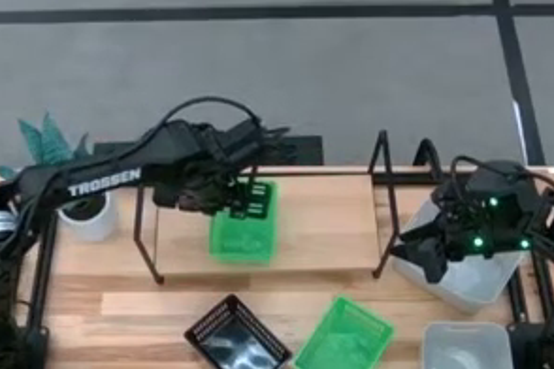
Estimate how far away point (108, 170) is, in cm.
72.6
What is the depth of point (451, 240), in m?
0.834
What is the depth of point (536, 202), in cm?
74.4
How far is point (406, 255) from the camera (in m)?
0.872
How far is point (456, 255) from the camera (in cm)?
84.4
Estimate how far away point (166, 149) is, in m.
0.752
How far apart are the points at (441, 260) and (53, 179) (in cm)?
50.0
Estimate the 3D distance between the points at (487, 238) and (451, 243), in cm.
5.0
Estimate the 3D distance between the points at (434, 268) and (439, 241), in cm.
3.7
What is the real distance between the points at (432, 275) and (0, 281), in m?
0.571
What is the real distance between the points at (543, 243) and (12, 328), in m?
0.749
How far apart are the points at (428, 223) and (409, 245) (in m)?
0.070
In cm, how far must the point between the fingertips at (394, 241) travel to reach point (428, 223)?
5.7
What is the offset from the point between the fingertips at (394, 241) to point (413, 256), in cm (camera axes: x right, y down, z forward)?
1.7, 2.4, -5.0
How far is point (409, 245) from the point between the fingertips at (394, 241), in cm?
6.0
